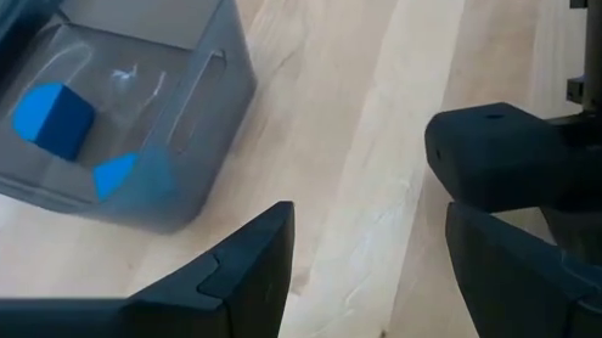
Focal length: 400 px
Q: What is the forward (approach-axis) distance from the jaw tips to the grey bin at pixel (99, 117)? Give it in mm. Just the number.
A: 156
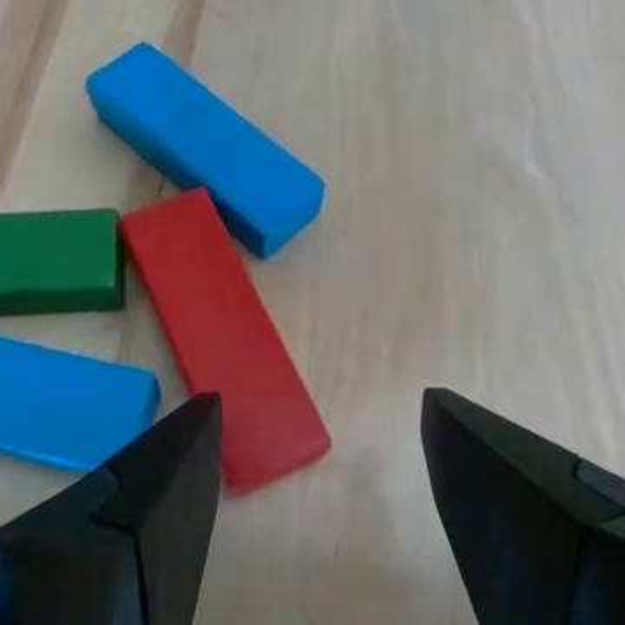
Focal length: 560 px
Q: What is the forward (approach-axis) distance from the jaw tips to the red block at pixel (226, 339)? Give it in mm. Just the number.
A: 28
